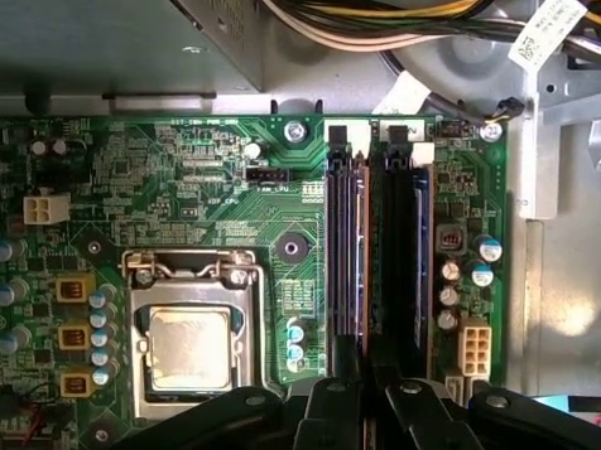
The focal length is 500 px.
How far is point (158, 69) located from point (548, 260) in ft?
0.543

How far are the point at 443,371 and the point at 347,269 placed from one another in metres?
0.063

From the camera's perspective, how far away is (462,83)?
188 mm

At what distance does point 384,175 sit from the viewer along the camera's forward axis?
16.6cm

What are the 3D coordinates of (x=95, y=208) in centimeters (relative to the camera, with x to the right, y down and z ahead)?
(-7.7, -0.6, 19.2)

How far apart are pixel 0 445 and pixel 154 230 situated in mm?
108

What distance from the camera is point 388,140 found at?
167mm

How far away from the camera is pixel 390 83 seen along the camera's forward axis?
0.187m

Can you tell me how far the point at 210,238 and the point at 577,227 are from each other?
0.148 metres

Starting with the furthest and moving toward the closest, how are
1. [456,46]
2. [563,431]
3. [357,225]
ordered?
[456,46] > [357,225] > [563,431]

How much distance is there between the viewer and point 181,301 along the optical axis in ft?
0.623

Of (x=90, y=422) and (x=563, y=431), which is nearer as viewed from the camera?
(x=563, y=431)

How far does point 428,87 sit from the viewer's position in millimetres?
188

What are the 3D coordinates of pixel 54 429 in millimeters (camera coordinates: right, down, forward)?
(-96, 80, 203)

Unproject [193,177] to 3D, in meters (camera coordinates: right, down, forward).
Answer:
(-0.040, -0.018, 0.188)

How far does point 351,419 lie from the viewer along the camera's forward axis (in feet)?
0.322

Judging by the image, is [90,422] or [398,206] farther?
[90,422]

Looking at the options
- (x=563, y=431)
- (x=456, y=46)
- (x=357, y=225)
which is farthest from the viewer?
(x=456, y=46)

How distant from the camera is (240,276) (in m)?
0.190

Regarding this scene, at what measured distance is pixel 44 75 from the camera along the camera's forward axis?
0.502 feet

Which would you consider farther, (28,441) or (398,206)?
(28,441)

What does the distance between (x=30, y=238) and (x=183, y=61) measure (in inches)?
4.28

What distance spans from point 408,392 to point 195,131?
0.120 metres
